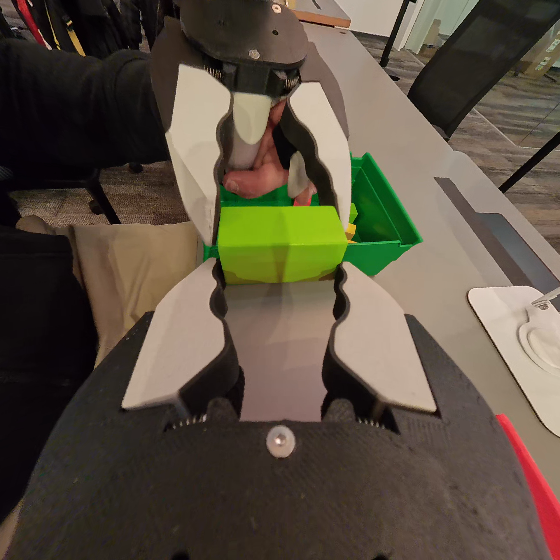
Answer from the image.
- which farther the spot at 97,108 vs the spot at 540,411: spot at 540,411
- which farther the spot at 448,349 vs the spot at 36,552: spot at 448,349
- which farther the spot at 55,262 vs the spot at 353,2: spot at 353,2
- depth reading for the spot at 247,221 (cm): 11.4
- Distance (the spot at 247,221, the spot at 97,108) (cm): 24.9
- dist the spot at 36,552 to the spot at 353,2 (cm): 550.4
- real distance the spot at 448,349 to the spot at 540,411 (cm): 12.9
